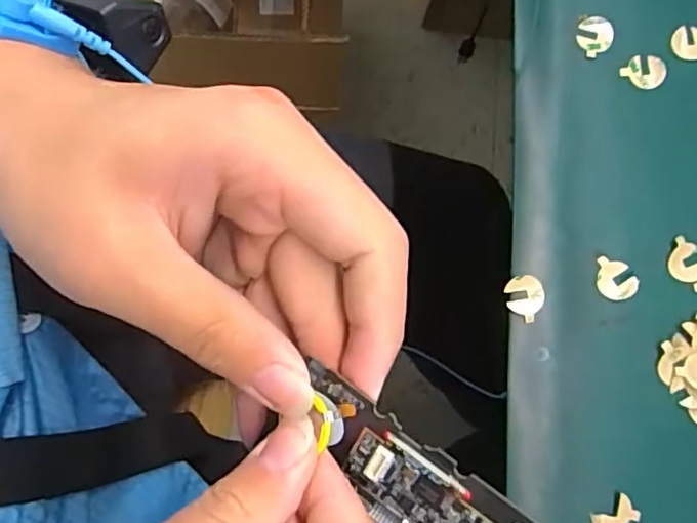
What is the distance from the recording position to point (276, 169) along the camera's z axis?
0.157m

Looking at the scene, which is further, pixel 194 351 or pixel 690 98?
pixel 690 98

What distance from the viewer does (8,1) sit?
0.199m

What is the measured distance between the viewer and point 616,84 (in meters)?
0.303

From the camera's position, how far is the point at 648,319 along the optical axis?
0.275 metres

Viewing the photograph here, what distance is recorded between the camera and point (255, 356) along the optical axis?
0.172 meters

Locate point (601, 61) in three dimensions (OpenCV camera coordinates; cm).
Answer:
(12.3, -9.8, 30.4)

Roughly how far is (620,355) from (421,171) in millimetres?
309

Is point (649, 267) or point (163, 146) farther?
point (649, 267)

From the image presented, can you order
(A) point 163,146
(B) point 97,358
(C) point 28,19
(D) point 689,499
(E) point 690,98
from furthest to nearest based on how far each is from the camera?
1. (B) point 97,358
2. (E) point 690,98
3. (D) point 689,499
4. (C) point 28,19
5. (A) point 163,146

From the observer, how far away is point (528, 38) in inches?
12.13

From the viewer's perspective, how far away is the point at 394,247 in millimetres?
163

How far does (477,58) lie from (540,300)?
0.899m

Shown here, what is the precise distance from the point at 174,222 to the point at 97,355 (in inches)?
9.19

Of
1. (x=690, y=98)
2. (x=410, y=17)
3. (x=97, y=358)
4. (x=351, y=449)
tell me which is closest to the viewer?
(x=351, y=449)

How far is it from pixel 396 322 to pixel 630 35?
0.744ft

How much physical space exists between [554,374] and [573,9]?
0.180 metres

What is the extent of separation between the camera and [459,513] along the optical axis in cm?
17.1

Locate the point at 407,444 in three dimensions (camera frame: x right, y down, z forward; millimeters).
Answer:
(16, 50, 170)

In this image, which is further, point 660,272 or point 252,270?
point 660,272

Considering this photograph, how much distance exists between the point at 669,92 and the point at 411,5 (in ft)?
2.977

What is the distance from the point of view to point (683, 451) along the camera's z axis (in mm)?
264

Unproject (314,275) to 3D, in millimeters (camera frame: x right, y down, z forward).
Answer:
(-10, 4, 180)
